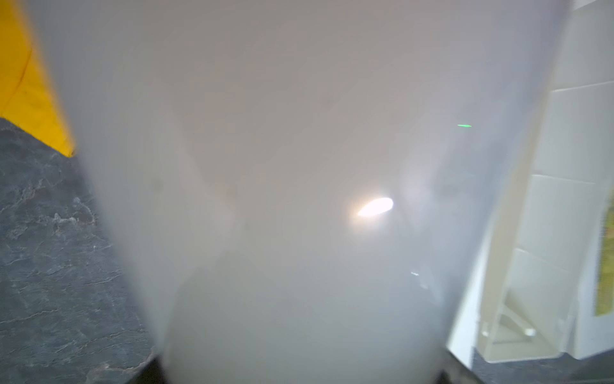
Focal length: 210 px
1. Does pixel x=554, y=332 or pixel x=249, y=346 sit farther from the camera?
pixel x=554, y=332
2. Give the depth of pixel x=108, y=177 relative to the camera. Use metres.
0.201 meters
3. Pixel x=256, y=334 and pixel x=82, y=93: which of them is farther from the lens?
pixel x=82, y=93
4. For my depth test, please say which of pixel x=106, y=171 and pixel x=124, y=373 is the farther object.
pixel x=124, y=373
